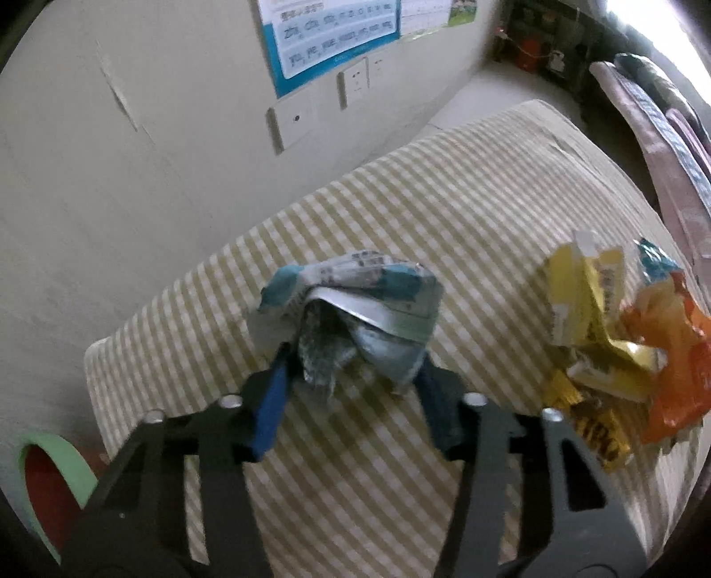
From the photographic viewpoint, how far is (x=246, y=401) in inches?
2.95

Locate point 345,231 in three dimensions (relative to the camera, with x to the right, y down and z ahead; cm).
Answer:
(-0.5, -2.8, 15.4)

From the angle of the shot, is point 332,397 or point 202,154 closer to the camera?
point 332,397

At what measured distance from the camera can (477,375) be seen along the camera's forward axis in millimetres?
119

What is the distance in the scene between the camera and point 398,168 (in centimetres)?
17.4

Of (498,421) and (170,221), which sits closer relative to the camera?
(498,421)

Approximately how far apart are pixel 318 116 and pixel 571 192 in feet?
1.373

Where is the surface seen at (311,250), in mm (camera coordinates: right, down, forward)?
(-24, -17, 150)

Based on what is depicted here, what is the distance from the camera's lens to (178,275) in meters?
0.343

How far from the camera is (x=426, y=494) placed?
0.316 feet

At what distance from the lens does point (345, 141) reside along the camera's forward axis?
546 millimetres

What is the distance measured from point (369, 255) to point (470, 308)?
65 mm

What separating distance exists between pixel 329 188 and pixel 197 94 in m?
0.230

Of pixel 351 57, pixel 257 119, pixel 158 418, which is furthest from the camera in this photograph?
pixel 351 57

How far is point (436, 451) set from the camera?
0.105m

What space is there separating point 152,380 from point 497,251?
21.7 centimetres

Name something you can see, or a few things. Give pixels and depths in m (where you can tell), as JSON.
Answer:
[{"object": "striped tablecloth", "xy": [467, 222], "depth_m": 0.154}, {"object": "green-rimmed red bin", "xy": [45, 479]}]

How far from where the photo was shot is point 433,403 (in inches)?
3.17
